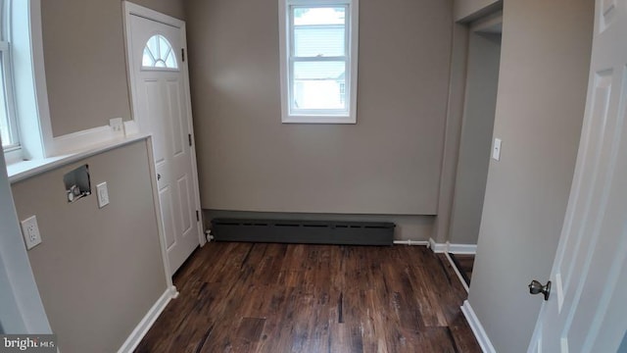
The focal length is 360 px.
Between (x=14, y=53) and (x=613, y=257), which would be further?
(x=14, y=53)

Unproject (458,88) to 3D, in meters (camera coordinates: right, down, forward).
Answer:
(1.26, -0.77, 3.14)

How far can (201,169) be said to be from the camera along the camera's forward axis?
355cm

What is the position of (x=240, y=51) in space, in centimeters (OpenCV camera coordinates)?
(-66, -113, 326)

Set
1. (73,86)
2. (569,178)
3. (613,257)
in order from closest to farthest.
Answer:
(613,257)
(569,178)
(73,86)

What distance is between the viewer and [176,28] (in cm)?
301

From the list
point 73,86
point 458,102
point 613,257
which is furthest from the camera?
point 458,102

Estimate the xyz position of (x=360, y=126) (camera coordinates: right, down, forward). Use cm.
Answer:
(43, -46, 336)

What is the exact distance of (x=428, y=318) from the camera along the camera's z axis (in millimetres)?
2520

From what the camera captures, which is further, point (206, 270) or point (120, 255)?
point (206, 270)

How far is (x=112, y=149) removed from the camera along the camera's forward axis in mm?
2039

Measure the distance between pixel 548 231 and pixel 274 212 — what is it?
8.27ft

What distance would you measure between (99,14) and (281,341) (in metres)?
2.24

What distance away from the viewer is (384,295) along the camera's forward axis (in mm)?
2789

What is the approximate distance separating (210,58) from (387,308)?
2.60m

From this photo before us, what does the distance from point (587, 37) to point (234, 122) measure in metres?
2.73

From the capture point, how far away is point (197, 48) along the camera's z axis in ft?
10.7

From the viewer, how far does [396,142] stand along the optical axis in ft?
11.1

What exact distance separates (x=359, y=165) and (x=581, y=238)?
2556 mm

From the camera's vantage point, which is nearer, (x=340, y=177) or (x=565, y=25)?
(x=565, y=25)

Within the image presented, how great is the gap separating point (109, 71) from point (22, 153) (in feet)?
2.40

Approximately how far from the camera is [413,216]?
3.62 meters

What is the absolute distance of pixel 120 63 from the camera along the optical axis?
2268 mm
